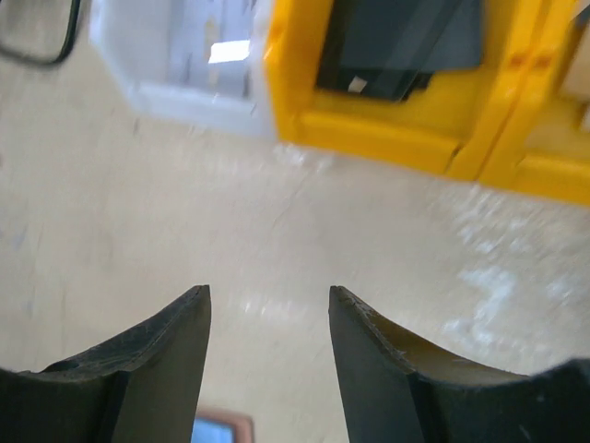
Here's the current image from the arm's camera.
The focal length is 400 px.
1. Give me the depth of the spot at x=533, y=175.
About 0.213 m
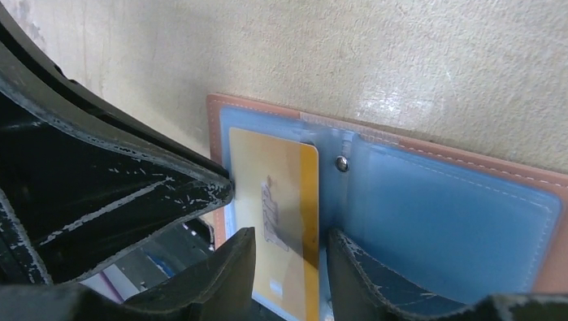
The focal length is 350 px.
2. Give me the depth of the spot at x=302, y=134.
About 0.136 m
